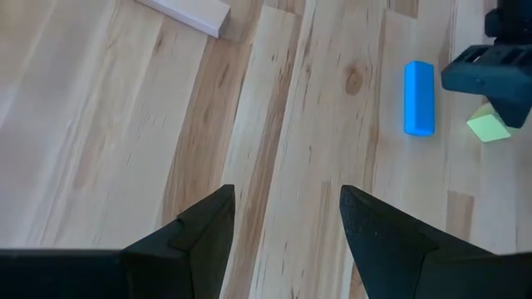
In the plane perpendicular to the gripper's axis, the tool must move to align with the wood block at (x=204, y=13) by 7.1 cm left and 9.2 cm up.
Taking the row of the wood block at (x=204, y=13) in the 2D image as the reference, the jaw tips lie below it.
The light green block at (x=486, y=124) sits 27.9 cm from the gripper's fingertips.
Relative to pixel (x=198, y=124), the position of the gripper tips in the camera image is lower.
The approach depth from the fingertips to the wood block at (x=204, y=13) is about 18.2 cm.
